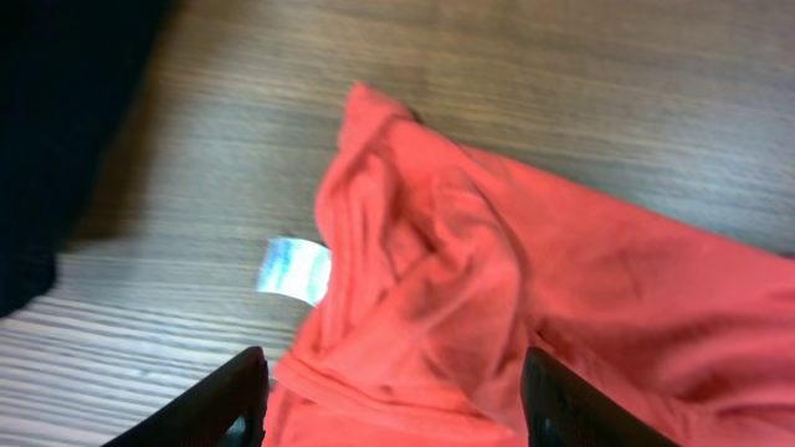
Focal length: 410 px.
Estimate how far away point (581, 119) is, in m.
0.217
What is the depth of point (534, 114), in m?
0.215
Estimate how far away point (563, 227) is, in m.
0.223
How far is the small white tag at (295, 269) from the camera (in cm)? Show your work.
True size ≈ 3.2 cm
Edge pixels: (289, 295), (303, 240)
Apparent size = √((303 - 289)² + (295 - 240)²) = 57 px
Distance from the camera = focal length × true size / apparent size = 410 × 3.2 / 57 = 23.0 cm
